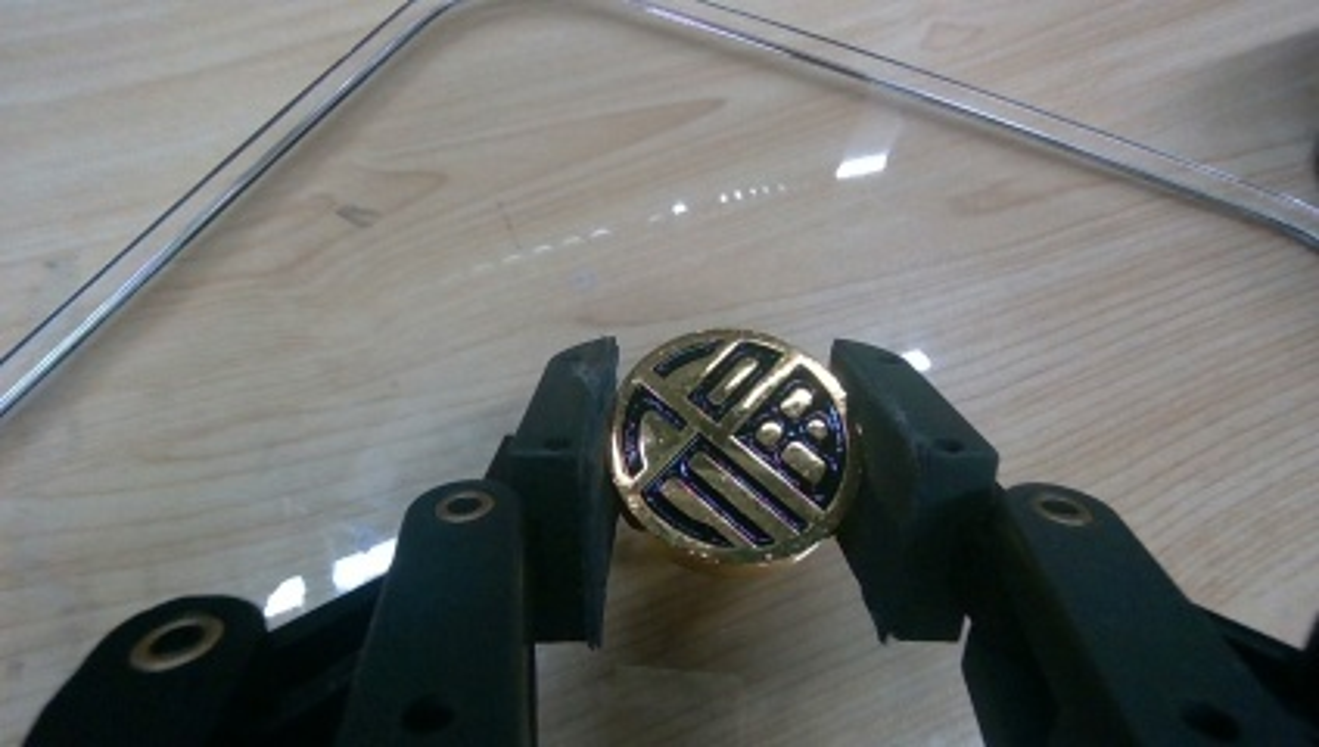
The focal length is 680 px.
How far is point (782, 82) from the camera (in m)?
0.179
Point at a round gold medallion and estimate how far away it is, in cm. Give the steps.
Position in the image: (735, 468)
Edge pixels: (611, 448), (847, 448)
Size in the image = 847 − 611 = 236 px
True size ≈ 2.9 cm
Distance from the camera = focal length × true size / size in the image = 680 × 2.9 / 236 = 8.4 cm
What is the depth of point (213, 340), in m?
0.137
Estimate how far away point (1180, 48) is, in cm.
18.9
